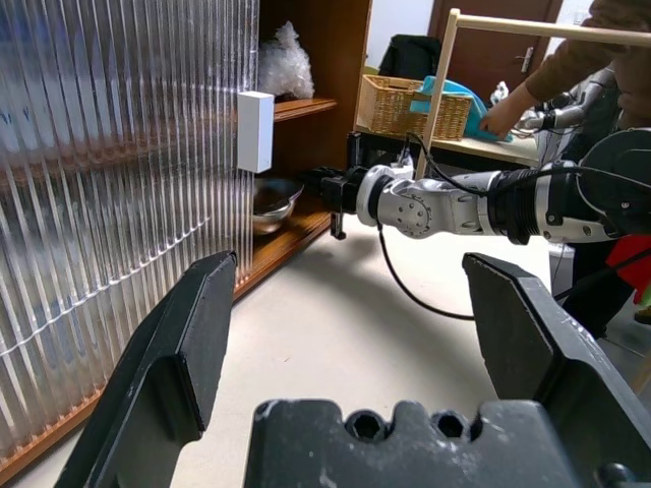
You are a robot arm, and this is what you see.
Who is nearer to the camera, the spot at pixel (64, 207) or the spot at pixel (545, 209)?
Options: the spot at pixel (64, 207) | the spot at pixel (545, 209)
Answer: the spot at pixel (64, 207)
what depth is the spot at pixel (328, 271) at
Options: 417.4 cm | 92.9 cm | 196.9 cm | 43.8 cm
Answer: 43.8 cm
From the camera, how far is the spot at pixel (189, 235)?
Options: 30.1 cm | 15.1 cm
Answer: 30.1 cm
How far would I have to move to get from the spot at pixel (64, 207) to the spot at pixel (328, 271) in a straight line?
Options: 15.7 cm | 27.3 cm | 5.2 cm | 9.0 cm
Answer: 27.3 cm
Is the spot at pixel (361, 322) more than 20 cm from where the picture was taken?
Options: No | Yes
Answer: Yes
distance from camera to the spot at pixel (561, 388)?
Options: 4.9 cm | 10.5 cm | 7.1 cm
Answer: 7.1 cm
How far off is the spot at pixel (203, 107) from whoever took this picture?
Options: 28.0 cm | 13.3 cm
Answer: 28.0 cm
